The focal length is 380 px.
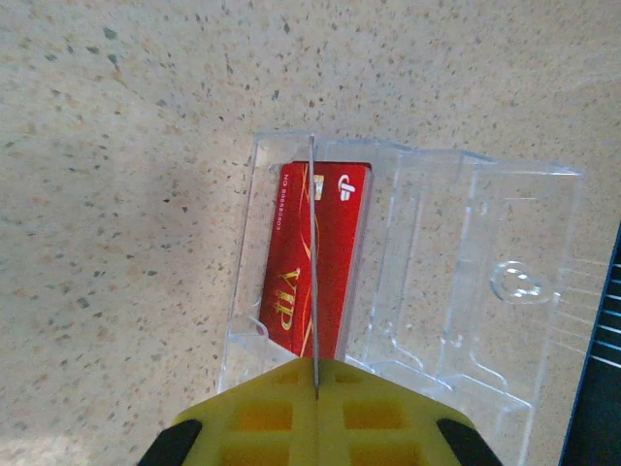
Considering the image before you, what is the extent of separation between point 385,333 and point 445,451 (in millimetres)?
197

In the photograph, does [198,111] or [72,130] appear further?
[198,111]

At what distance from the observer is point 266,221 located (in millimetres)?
190

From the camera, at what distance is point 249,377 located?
7.78 inches

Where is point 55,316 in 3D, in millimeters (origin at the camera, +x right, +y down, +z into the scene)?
(-101, 31, 148)

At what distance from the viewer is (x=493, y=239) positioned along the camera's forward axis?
295 millimetres

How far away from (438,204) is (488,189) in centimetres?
5.5

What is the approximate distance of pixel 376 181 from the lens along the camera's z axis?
22.4 cm

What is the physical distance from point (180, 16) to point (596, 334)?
1.736 ft

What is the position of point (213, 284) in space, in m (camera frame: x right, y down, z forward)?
(-0.047, 0.023, 0.180)

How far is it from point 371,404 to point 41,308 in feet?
0.452

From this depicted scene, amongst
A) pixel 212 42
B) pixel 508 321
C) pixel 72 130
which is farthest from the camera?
pixel 508 321

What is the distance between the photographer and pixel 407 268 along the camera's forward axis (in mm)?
247

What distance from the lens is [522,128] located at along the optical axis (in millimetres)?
295

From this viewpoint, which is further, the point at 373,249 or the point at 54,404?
the point at 373,249

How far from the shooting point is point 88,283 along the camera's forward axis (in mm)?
153

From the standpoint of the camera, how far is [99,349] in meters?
0.158

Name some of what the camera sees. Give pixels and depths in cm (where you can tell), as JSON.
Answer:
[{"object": "red VIP credit card", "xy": [340, 253], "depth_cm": 15.4}, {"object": "clear plastic case", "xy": [466, 271]}, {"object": "thin credit card", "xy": [313, 243]}]
